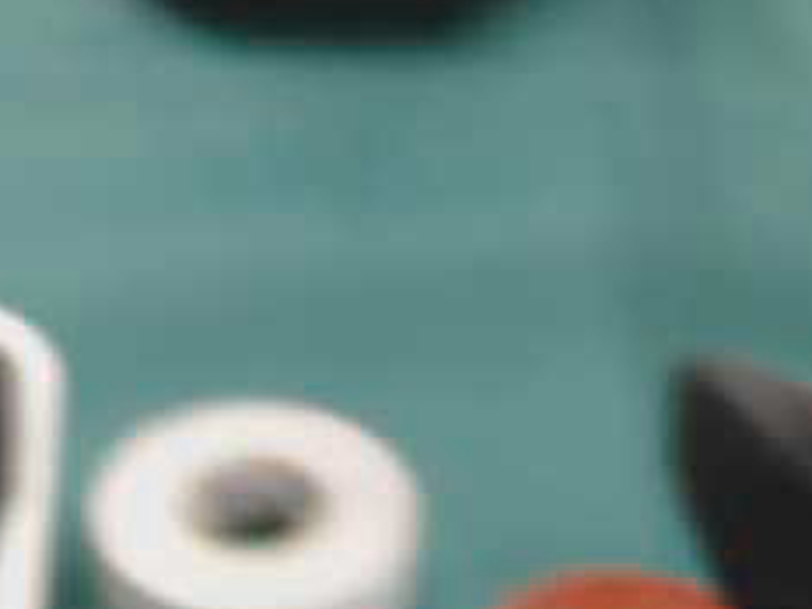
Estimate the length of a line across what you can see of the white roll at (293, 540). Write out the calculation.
Physical size ≈ 7.7 cm
Endpoints: (92, 540), (418, 540)
Apparent size = 418 - 92 = 326 px
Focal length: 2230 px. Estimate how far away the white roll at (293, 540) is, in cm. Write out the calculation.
Depth = focal length · physical size / apparent size = 2230 · 7.7 / 326 = 52.7 cm
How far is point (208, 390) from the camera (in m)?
0.601
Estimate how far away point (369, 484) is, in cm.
54.3
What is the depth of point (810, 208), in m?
0.675
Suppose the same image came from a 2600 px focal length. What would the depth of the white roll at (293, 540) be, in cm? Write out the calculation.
Depth = focal length · physical size / apparent size = 2600 · 7.7 / 326 = 61.4 cm
